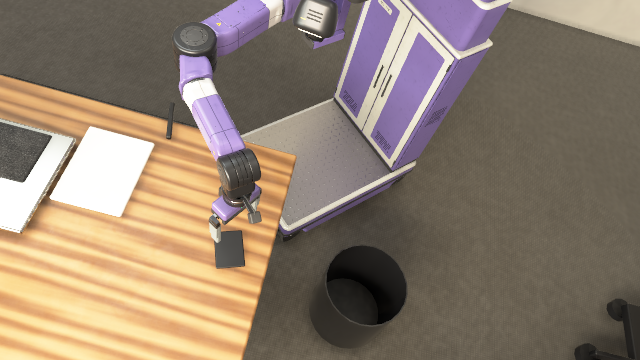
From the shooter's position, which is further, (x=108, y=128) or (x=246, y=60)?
(x=246, y=60)

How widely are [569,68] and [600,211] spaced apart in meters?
1.075

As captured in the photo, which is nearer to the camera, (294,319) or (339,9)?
(339,9)

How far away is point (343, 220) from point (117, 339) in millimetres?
1323

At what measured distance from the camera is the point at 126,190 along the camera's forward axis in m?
1.428

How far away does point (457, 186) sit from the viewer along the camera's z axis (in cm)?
262.6

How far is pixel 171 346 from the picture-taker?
1.249 meters

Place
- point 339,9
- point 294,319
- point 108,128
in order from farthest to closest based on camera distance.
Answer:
point 294,319
point 108,128
point 339,9

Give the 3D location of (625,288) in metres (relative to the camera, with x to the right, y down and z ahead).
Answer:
(1.515, 0.538, 2.498)

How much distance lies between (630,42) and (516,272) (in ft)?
7.220

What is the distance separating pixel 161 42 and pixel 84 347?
6.378ft

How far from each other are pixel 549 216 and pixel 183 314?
81.11 inches

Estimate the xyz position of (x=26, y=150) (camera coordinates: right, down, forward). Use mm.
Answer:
(-823, -83, 1412)

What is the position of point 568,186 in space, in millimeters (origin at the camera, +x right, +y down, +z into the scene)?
(1367, 36, 2771)

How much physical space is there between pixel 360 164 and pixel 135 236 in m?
1.212

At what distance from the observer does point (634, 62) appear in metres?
3.466

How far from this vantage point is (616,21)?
11.303 feet

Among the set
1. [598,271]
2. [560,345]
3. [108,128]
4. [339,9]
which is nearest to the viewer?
[339,9]

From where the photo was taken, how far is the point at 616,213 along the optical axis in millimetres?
2737

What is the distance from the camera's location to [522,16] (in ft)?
11.460

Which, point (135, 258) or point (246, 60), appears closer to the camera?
point (135, 258)

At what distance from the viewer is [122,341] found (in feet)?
4.049

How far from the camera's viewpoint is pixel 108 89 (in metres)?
2.523
